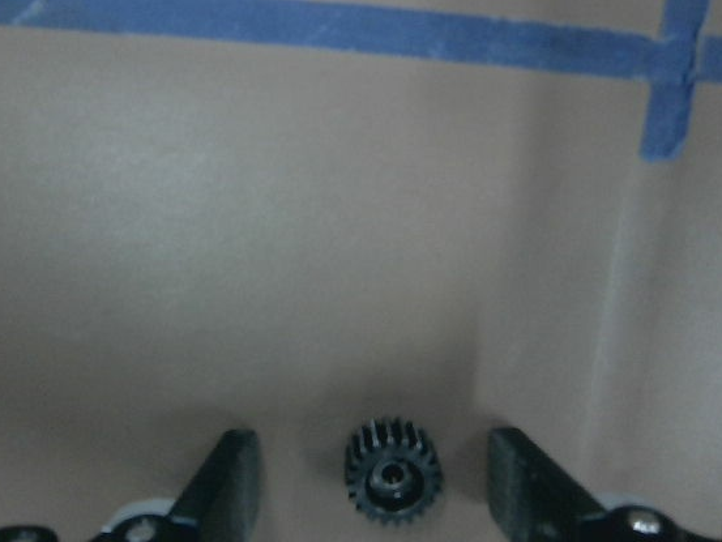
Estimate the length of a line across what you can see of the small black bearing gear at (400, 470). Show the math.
True span ~ 2.2 cm
Endpoints: (345, 470), (440, 470)
Span in pixels = 440 - 345 = 95 px
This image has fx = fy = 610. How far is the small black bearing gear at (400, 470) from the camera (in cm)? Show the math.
Distance = focal length * true span / span in pixels = 610 * 2.2 / 95 = 14.1 cm
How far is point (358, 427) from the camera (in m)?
0.145
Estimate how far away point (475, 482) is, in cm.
14.7
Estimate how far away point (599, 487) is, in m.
0.147
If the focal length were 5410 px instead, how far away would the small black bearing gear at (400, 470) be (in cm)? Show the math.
Distance = focal length * true span / span in pixels = 5410 * 2.2 / 95 = 125.3 cm
